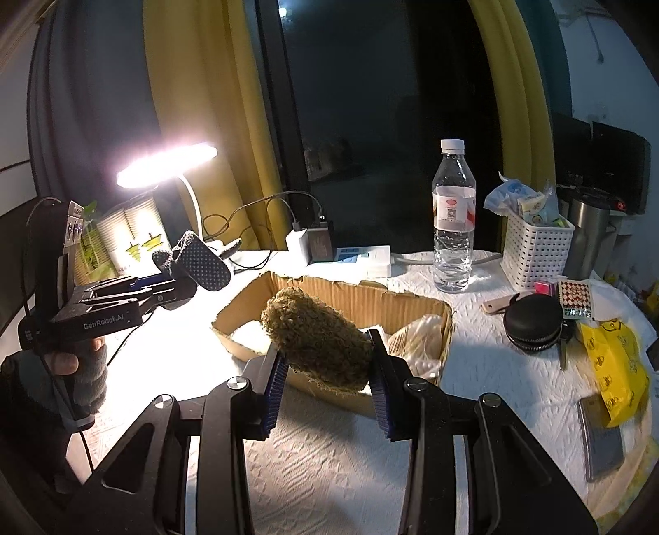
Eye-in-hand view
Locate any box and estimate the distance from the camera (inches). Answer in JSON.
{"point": [411, 301], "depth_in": 11}

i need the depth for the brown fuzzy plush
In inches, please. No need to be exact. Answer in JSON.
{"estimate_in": 4}

